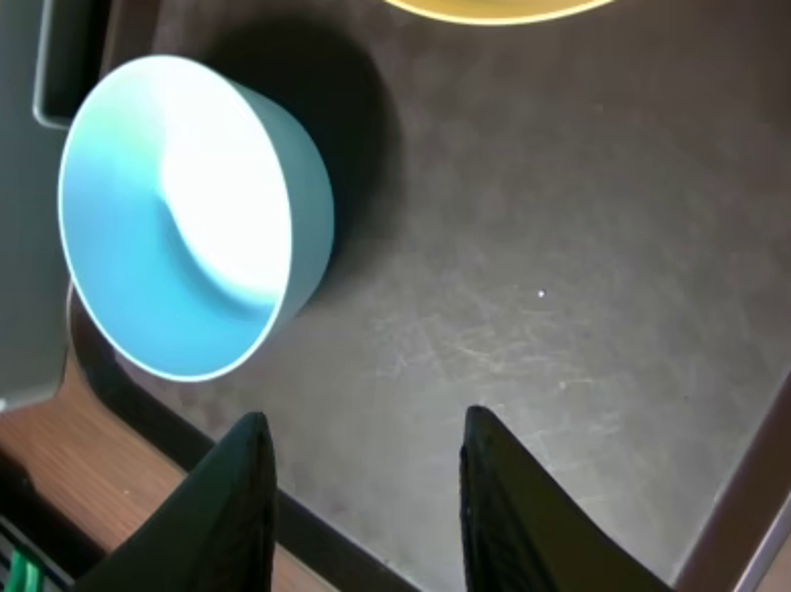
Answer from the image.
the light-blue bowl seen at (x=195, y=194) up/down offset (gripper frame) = 3.7 cm down.
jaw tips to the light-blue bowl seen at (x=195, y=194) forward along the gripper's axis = 19.8 cm.
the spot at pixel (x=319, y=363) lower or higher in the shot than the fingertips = Higher.
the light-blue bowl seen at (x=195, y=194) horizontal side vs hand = Left.
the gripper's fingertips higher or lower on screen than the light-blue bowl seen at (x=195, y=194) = Lower.
